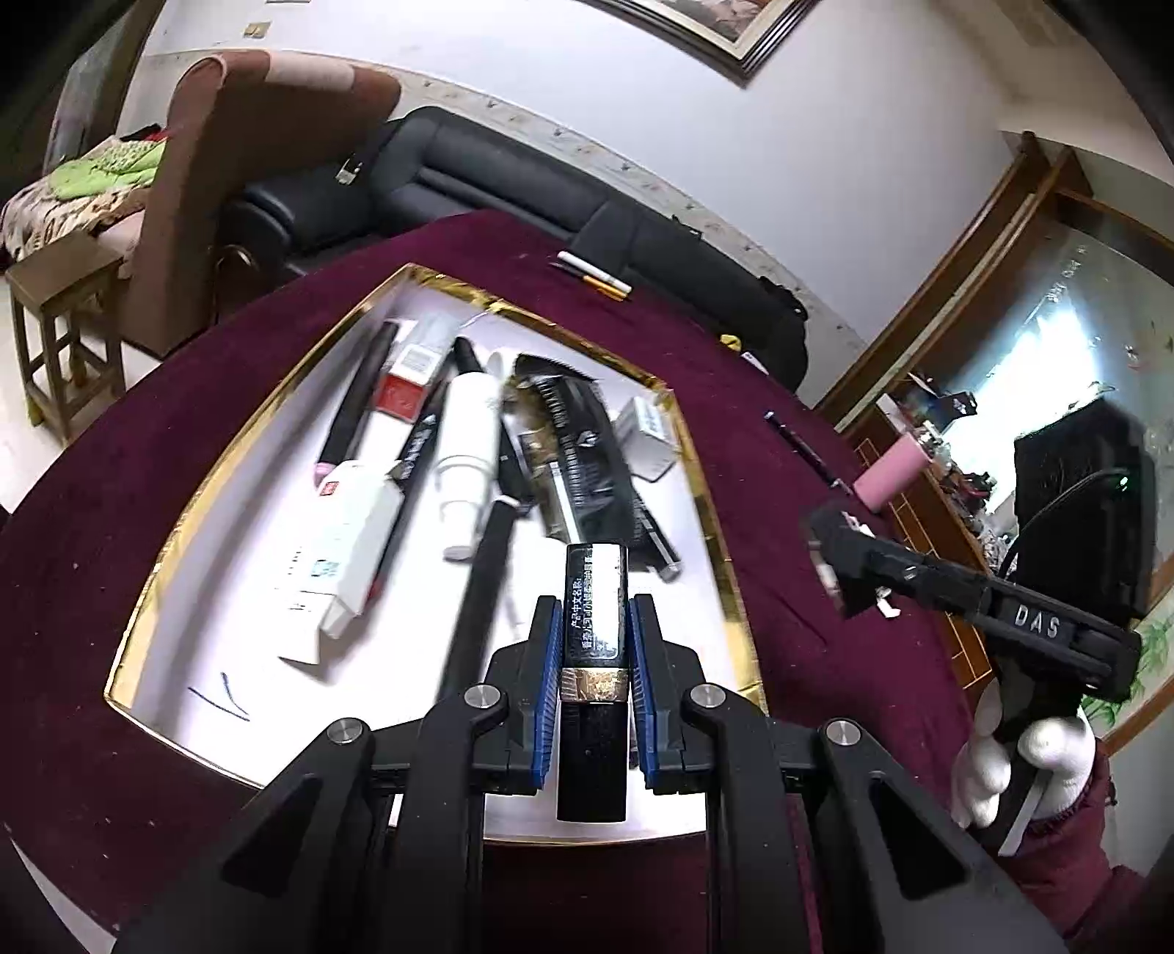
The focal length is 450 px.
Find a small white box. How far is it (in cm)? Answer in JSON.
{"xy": [650, 434], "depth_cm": 28.0}
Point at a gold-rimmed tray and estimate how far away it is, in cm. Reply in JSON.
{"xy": [412, 278], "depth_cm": 25.6}
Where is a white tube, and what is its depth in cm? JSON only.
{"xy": [467, 434], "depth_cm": 19.6}
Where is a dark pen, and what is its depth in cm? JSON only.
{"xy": [800, 445], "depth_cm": 57.7}
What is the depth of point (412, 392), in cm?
20.1
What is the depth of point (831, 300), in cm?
158.5
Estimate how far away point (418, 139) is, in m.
1.028
